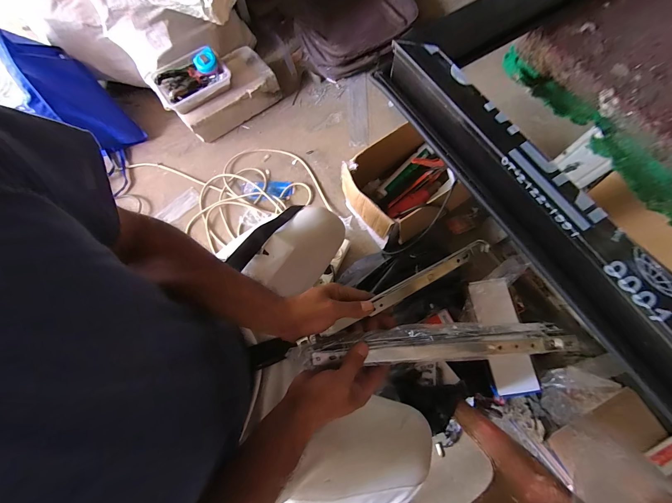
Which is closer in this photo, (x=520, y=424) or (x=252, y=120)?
(x=520, y=424)

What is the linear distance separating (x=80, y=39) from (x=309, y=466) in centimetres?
131.6

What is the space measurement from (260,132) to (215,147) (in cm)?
16.6

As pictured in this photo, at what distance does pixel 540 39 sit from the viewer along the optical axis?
27.8 cm

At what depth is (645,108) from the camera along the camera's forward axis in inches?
9.57

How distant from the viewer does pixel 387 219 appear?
2.215 feet

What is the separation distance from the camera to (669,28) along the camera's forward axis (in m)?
0.264

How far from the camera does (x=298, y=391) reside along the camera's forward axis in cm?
36.4

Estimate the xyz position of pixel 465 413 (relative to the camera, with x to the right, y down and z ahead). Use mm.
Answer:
(269, 337, 603)

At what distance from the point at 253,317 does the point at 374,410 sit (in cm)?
25.3

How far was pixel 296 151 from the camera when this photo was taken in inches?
39.16

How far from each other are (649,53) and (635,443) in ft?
2.808

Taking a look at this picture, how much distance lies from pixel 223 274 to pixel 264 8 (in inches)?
48.43

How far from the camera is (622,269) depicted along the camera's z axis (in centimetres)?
15.8

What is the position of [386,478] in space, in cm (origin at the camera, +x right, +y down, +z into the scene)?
(7.6, 34.3, 43.8)

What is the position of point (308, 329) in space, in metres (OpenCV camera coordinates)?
(-0.035, 0.100, 0.372)

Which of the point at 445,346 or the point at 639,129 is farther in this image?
the point at 445,346

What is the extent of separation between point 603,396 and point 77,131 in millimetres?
1106

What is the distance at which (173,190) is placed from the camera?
38.22 inches

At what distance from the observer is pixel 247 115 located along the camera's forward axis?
1014 millimetres

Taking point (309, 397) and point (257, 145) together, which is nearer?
point (309, 397)

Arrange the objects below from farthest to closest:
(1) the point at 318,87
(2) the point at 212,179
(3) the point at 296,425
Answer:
(1) the point at 318,87, (2) the point at 212,179, (3) the point at 296,425

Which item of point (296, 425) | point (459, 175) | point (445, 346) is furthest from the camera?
point (445, 346)
